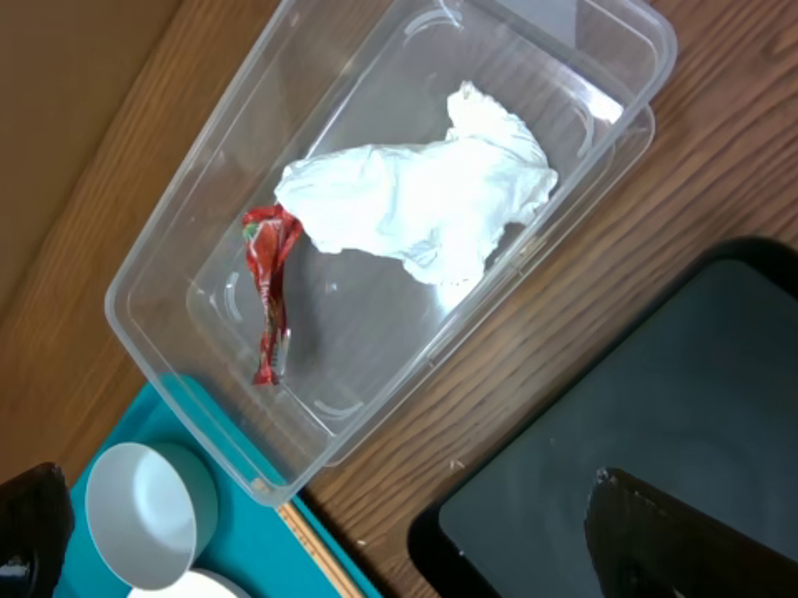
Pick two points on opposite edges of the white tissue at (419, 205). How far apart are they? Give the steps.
Actual size ≈ 15.9 cm
Opposite edges: (320, 251), (540, 149)
Apparent size = √((540 − 320)² + (251 − 149)²) = 242 px
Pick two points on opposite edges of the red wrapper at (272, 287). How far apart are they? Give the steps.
Actual size ≈ 13.1 cm
Opposite edges: (272, 206), (272, 384)
Apparent size = 384 − 206 = 178 px
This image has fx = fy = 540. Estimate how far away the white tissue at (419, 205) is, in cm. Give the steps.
Distance from the camera = focal length × actual size ÷ apparent size = 540 × 15.9 ÷ 242 = 35.5 cm
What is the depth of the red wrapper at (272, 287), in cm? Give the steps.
Distance from the camera = focal length × actual size ÷ apparent size = 540 × 13.1 ÷ 178 = 39.7 cm
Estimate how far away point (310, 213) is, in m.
0.379
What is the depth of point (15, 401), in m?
0.581
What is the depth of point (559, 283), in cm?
33.7
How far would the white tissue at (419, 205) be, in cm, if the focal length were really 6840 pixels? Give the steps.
Distance from the camera = focal length × actual size ÷ apparent size = 6840 × 15.9 ÷ 242 = 449.4 cm
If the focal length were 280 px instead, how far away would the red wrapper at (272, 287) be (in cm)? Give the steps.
Distance from the camera = focal length × actual size ÷ apparent size = 280 × 13.1 ÷ 178 = 20.6 cm
